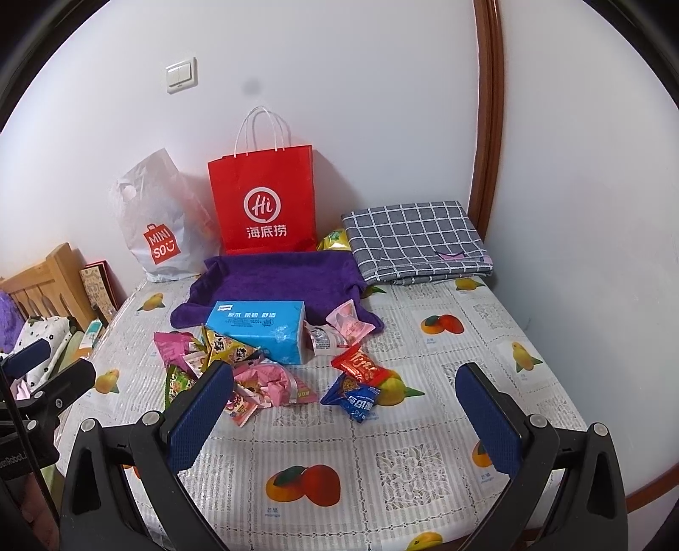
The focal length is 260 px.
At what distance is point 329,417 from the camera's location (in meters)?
0.302

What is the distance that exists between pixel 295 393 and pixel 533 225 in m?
0.622

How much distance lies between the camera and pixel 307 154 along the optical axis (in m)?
0.490

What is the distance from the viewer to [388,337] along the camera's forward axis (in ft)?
1.391

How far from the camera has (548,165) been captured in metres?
0.402

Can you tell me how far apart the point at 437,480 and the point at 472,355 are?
0.215 metres

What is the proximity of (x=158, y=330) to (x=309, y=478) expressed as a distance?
40.9 centimetres

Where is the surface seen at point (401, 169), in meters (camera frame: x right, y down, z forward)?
(0.150, -0.315, 0.630)

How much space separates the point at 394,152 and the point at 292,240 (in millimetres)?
348

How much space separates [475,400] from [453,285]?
0.502 metres

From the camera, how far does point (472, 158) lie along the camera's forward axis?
0.620 meters

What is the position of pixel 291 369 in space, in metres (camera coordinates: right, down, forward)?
(-0.079, 0.122, 0.371)

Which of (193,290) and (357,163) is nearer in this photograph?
(193,290)

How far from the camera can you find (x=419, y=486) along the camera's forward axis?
0.731 ft

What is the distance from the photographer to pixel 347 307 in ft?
1.387

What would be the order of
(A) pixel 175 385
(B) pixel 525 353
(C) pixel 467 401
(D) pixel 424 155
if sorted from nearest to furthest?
(C) pixel 467 401 → (A) pixel 175 385 → (B) pixel 525 353 → (D) pixel 424 155

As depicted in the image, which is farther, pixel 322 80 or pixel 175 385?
pixel 322 80

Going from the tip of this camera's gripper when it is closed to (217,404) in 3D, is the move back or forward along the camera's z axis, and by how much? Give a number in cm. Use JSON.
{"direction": "back", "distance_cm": 4.0}

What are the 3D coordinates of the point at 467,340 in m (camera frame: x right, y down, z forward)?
(0.211, 0.090, 0.409)

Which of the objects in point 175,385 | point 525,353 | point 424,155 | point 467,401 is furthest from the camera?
point 424,155

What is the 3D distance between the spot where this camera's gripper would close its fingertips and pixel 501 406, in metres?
0.078

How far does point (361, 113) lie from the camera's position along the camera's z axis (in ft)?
1.753

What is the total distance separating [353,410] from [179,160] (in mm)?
703

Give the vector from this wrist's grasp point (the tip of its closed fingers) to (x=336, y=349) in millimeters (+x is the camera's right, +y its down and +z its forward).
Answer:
(-14, 55, 254)

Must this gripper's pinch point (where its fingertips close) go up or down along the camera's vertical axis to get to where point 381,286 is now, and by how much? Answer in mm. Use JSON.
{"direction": "up", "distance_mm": 39}

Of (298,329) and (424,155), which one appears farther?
(424,155)

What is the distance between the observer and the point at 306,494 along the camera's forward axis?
0.717 ft
